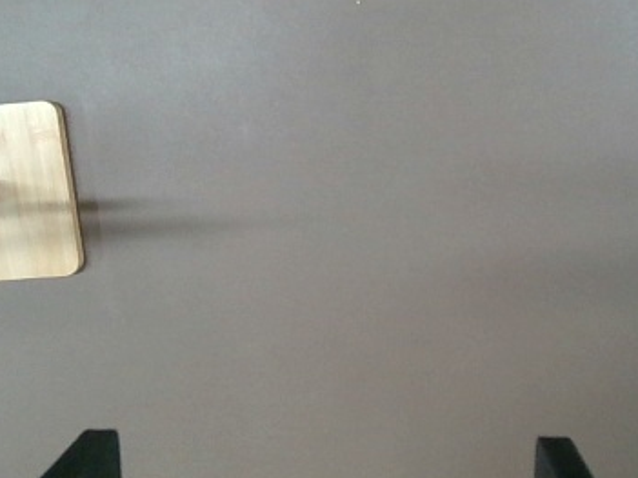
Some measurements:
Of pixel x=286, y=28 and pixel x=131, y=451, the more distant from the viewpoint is pixel x=131, y=451.
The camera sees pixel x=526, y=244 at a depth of sixty-three centimetres.
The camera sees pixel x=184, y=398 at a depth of sixty-nine centimetres.
